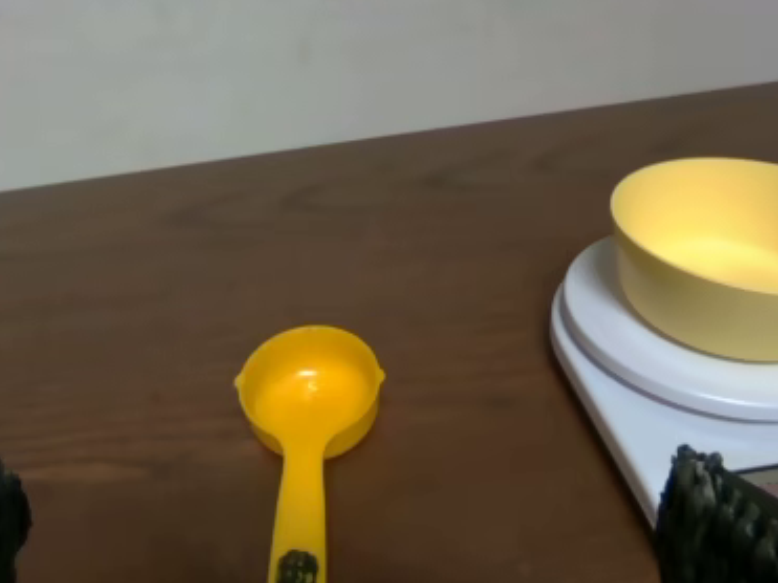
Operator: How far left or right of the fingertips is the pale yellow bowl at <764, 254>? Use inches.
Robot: right: 8.1
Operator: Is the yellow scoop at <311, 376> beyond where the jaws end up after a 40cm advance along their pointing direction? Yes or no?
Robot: No
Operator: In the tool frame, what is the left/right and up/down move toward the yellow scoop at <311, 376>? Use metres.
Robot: left: 0.018 and down: 0.126
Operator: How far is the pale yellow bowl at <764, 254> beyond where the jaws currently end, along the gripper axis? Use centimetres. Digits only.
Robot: 23.3
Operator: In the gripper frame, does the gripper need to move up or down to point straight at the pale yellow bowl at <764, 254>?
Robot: down
